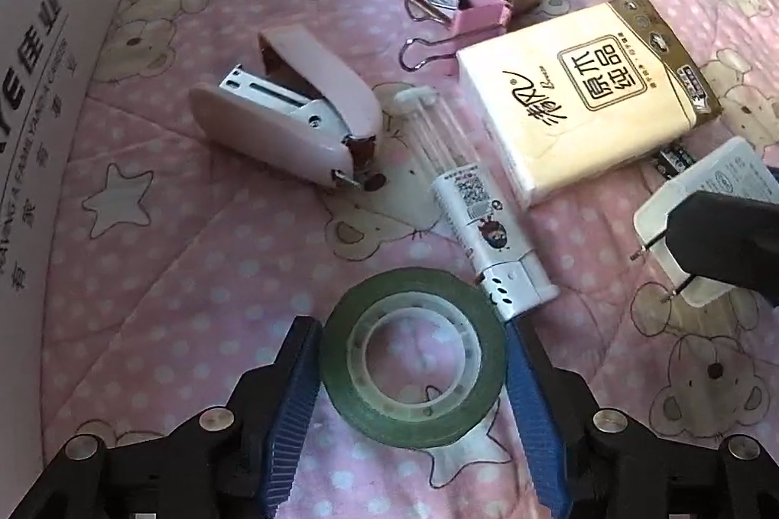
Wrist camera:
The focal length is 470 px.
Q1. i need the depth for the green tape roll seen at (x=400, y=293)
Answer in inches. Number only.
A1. 4.8

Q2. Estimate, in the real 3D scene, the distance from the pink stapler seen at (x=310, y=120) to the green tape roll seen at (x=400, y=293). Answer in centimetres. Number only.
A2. 5.6

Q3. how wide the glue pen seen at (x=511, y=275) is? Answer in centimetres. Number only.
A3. 1.8

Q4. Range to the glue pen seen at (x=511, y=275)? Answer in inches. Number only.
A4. 5.0

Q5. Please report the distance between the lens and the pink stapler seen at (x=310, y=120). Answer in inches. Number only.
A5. 5.3

